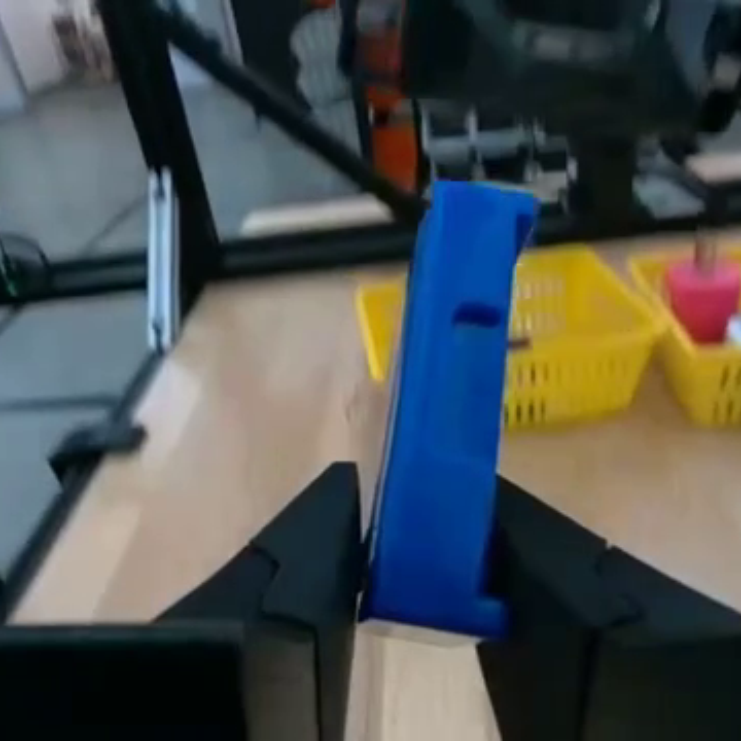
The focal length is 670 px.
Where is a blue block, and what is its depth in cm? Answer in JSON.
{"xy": [429, 536], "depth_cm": 7.8}
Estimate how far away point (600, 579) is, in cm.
6.6
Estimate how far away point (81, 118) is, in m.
5.144
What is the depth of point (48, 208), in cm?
342.7
